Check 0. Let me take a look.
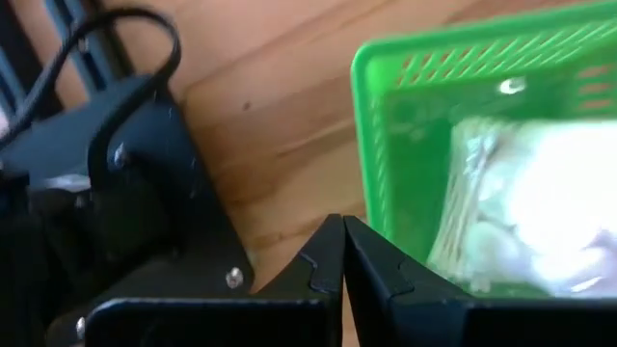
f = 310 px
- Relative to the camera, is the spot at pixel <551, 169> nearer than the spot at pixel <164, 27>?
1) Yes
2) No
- 1) Yes
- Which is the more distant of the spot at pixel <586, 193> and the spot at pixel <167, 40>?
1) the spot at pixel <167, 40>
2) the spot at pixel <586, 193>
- 1) the spot at pixel <167, 40>
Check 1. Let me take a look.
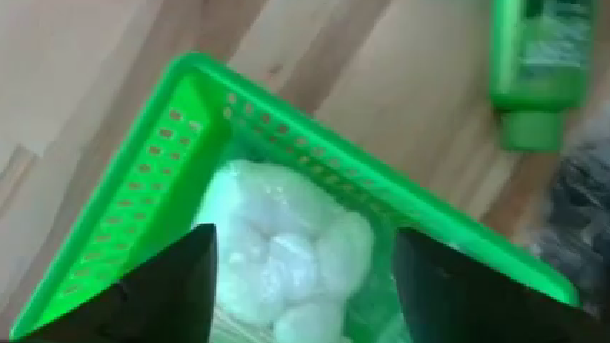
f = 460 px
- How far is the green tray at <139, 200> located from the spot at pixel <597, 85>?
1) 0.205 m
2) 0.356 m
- 1) 0.205 m
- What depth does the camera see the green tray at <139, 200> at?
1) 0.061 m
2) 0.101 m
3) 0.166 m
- 3) 0.166 m
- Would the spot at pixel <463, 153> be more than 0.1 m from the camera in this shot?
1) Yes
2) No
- 1) Yes
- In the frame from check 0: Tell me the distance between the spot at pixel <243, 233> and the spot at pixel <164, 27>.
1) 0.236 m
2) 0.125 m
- 2) 0.125 m
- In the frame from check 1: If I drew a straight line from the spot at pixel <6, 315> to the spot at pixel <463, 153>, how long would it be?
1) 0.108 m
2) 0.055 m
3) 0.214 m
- 3) 0.214 m
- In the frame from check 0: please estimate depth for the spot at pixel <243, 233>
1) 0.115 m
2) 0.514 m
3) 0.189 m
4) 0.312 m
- 3) 0.189 m
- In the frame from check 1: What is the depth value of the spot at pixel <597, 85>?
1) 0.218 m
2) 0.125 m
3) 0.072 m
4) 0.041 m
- 1) 0.218 m
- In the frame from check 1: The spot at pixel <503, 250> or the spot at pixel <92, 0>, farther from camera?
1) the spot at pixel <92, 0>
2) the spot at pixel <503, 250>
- 1) the spot at pixel <92, 0>
